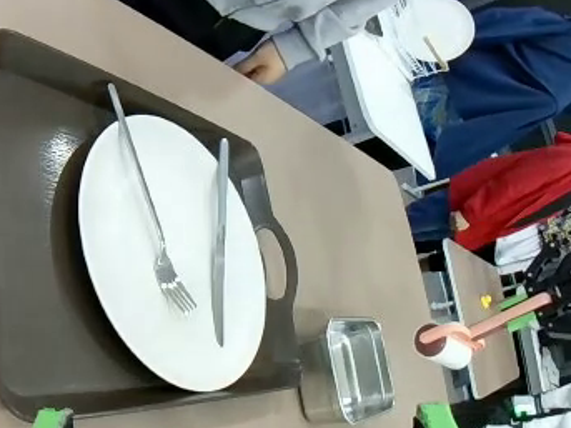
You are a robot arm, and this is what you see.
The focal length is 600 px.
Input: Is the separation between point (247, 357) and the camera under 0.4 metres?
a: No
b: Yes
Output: a: No
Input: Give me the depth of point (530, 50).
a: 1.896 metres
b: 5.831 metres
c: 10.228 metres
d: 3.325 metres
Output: a: 1.896 metres
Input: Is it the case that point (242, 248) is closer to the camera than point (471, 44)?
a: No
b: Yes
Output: b: Yes
